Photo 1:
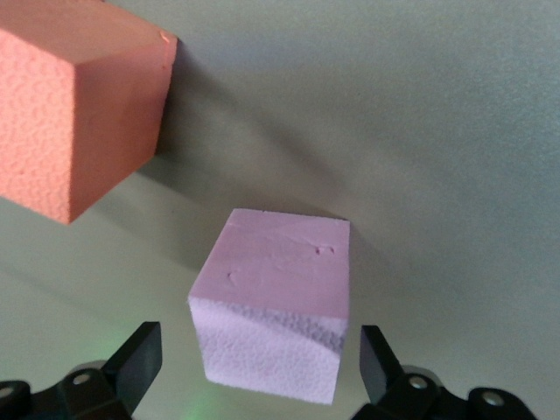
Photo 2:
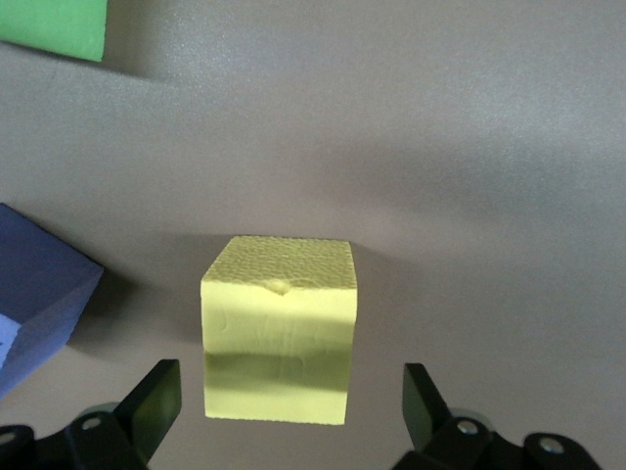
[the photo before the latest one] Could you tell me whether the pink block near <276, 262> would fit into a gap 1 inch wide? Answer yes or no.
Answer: No.
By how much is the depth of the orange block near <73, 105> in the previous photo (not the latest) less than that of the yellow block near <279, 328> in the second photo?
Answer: 2.1 inches.
